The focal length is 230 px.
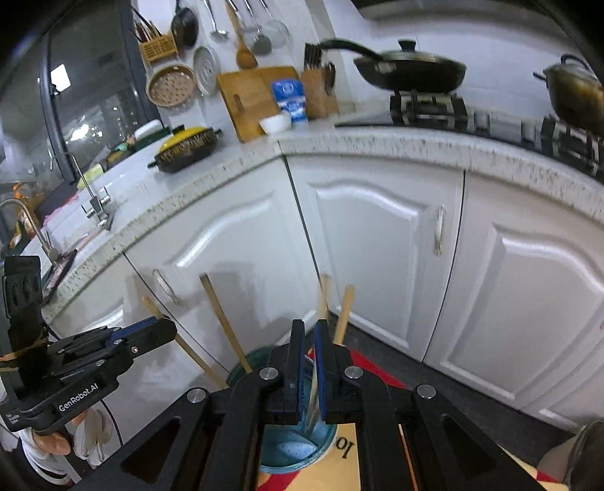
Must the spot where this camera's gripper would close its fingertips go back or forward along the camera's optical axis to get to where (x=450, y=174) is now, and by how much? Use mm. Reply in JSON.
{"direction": "forward", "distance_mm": 176}

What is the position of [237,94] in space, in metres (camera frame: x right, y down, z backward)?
(-0.228, -0.593, -0.605)

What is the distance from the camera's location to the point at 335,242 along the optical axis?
0.665 m

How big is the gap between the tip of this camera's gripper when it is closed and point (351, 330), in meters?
0.844

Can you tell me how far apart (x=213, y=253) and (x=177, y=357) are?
0.316m

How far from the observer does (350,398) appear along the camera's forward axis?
72mm

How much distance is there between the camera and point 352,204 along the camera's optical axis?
0.525 metres

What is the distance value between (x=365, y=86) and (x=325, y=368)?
1.085 meters

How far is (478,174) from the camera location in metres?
0.265

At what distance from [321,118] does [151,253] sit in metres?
0.745

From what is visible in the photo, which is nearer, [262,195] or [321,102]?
[262,195]

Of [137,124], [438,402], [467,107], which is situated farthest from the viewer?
[137,124]

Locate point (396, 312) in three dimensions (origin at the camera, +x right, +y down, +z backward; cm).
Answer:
(27.6, 13.2, -64.8)

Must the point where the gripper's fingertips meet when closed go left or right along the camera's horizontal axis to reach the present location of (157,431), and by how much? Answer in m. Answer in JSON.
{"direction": "left", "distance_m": 0.045}

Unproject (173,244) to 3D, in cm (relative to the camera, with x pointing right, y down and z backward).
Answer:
(-28.9, -5.3, -45.7)

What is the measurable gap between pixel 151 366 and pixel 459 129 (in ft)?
2.919

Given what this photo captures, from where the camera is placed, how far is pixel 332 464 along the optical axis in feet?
0.714

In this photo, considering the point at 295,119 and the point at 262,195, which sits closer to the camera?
the point at 262,195

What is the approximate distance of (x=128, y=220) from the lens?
0.364 metres

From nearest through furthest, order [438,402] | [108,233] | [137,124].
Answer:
[438,402] < [108,233] < [137,124]

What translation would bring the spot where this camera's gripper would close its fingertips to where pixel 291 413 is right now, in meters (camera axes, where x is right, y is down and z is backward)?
(-0.005, 0.011, 0.063)

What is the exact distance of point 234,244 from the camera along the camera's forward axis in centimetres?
57.5

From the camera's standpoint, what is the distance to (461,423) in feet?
0.155

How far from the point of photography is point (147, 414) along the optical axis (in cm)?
50.6

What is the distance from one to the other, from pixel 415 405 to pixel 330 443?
0.144 m

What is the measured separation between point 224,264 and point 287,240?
210 millimetres

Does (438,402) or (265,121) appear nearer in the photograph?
(438,402)
